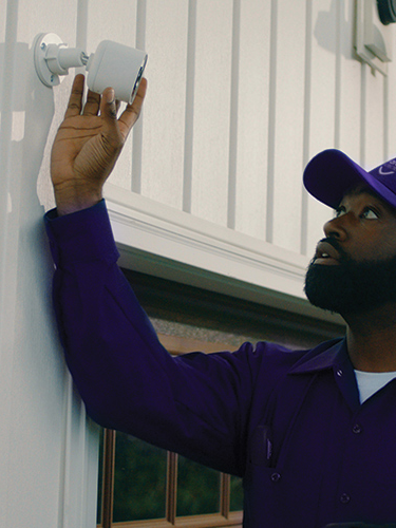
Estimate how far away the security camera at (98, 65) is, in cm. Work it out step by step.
Opposite edges: (33, 54), (142, 77)
Real span ≈ 18.3 cm
Apparent span = √((142 - 33)² + (77 - 54)²) = 111 px
Focal length ≈ 820 px
Distance from the camera = focal length · real span / apparent span = 820 · 18.3 / 111 = 135.2 cm
